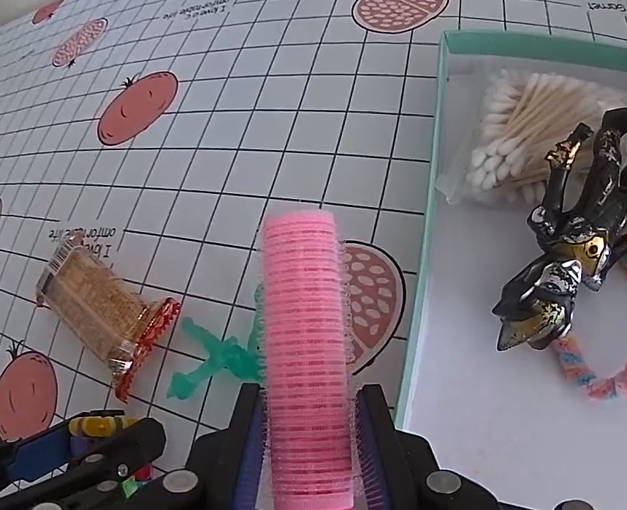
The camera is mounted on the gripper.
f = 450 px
Operator: Can you see whether the spot at pixel (595, 432) or the spot at pixel (364, 405) is farther from the camera? Answer in a sentence.
Robot: I think the spot at pixel (595, 432).
Operator: Can you see whether the spot at pixel (31, 473) or the spot at pixel (340, 132) is farther from the camera? Answer in a sentence.
Robot: I think the spot at pixel (340, 132).
Operator: Can you see whether the spot at pixel (416, 222) or the spot at pixel (256, 143) is farther from the camera? Answer in a sentence.
Robot: I think the spot at pixel (256, 143).
